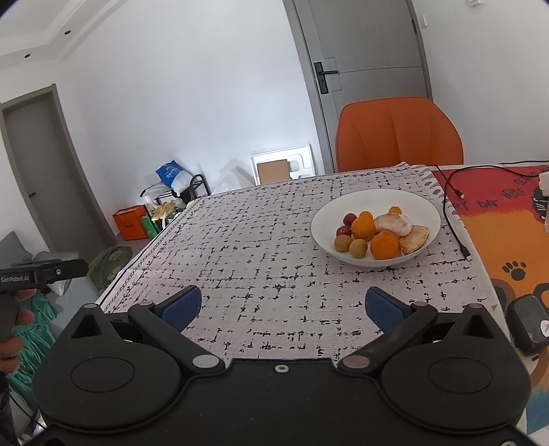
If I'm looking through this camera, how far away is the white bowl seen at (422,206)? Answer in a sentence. By my estimate, the white bowl seen at (422,206) is 380 millimeters from the camera.
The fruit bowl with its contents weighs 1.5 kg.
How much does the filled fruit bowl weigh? The filled fruit bowl weighs 1.5 kg.
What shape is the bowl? The bowl is round.
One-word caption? Fruit
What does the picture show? A black gripper reaches over a table with a finely checked cloth and a white bowl of fruit, with an orange chair and a grey door behind.
